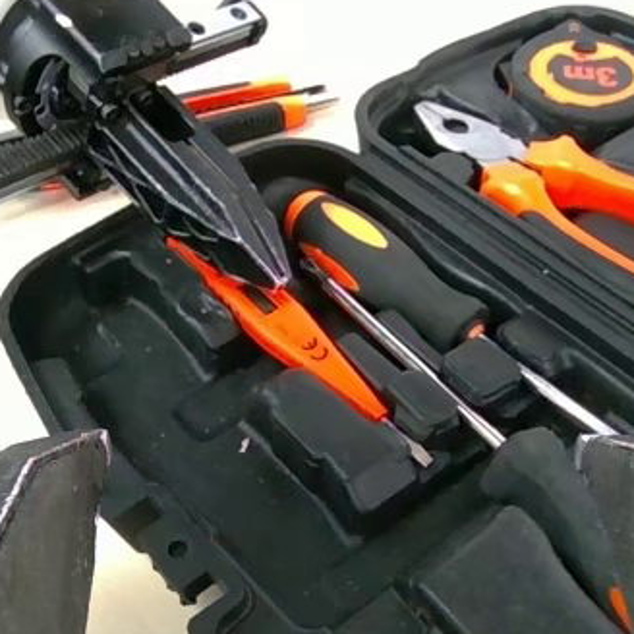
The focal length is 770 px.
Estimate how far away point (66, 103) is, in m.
0.233
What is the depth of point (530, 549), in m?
0.185
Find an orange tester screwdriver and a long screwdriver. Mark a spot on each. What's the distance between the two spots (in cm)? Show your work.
Orange tester screwdriver: pixel (271, 319), depth ≈ 23.5 cm
Long screwdriver: pixel (352, 248), depth ≈ 24.7 cm
Difference in the image plane ≈ 3.6 cm
Depth difference = 24.7 - 23.5 = 1.2 cm
Total distance = sqrt(difference in the image plane^2 + depth difference^2) = sqrt(3.6^2 + 1.2^2) = 3.8 cm
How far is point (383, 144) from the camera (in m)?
0.271
